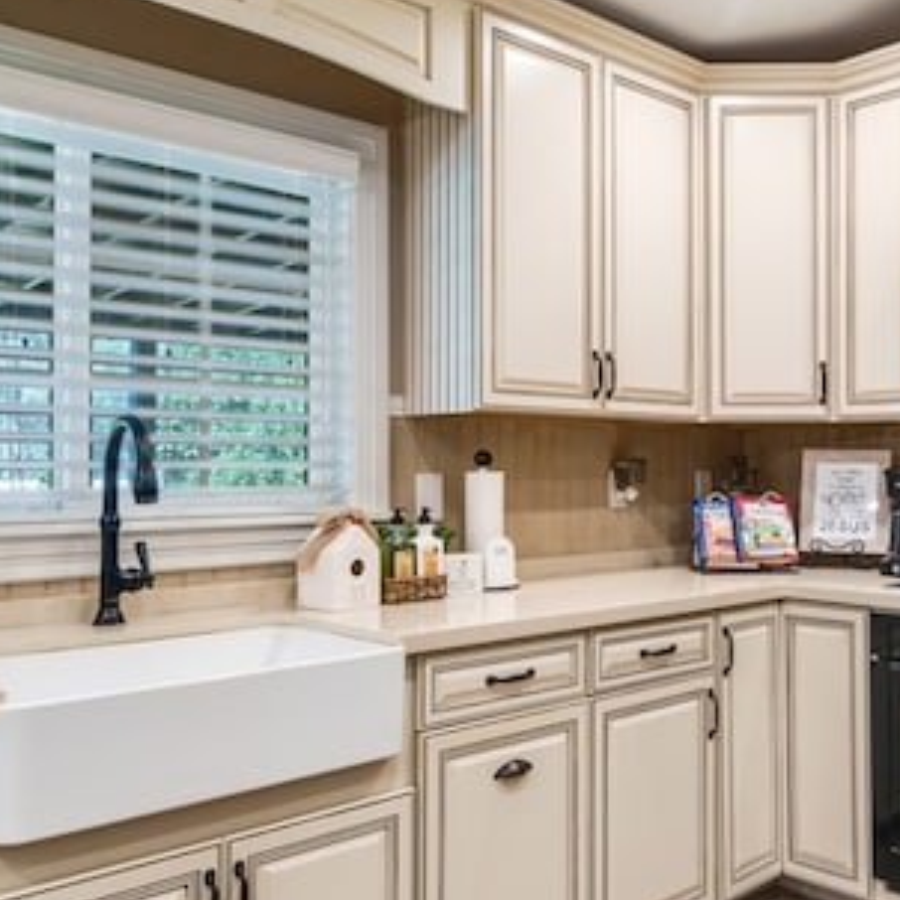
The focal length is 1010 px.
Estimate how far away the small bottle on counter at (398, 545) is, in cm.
248.6
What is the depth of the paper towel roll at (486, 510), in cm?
273.0
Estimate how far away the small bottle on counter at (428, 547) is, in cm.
252.5
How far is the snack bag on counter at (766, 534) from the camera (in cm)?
306.8
